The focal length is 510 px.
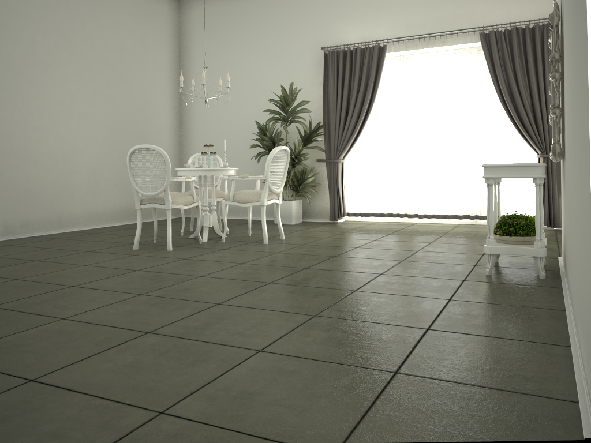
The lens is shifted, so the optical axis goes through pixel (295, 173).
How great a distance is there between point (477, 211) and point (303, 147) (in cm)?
256

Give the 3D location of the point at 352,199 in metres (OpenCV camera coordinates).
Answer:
(0.85, 0.40, 7.65)

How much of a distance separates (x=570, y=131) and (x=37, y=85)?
6255 mm

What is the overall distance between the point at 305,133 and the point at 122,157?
2.87 meters

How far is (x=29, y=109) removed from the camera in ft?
21.3

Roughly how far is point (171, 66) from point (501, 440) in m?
8.43

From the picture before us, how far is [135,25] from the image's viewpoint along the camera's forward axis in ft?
26.9

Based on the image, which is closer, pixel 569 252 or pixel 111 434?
pixel 111 434

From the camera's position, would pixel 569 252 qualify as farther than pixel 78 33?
No

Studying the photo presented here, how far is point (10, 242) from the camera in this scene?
5888mm

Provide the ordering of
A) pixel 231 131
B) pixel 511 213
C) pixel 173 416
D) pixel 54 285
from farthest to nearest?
pixel 231 131, pixel 511 213, pixel 54 285, pixel 173 416

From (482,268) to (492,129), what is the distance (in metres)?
3.34

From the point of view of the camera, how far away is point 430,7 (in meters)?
7.19

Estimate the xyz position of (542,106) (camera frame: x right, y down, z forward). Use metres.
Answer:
(3.07, -0.83, 6.32)

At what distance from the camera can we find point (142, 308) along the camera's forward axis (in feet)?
9.47

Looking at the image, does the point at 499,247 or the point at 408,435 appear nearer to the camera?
the point at 408,435

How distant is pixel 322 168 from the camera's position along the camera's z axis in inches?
312

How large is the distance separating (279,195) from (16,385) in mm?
4079

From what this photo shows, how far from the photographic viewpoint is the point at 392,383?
1.81m

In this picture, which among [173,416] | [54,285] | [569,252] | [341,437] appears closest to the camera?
[341,437]

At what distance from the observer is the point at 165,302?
3011 mm

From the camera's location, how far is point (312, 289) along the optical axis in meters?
3.31

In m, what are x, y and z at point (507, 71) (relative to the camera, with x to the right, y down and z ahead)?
(2.72, -1.31, 6.54)
